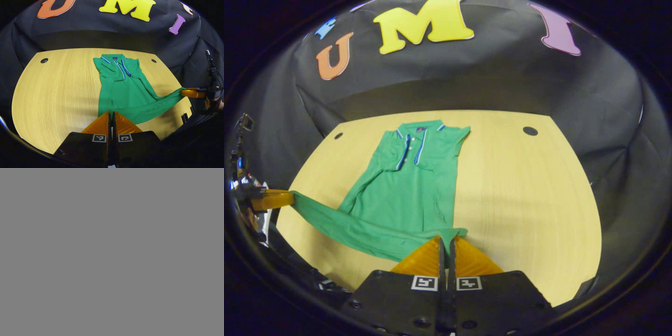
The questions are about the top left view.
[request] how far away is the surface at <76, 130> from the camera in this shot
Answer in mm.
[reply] That's 174 mm.
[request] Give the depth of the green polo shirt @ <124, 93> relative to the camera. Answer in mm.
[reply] Maybe 261 mm.
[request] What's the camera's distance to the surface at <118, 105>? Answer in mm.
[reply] 234 mm, roughly.
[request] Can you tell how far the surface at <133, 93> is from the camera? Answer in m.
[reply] 0.267 m, roughly.
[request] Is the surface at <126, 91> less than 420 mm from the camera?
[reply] yes
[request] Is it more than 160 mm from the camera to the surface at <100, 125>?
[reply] no
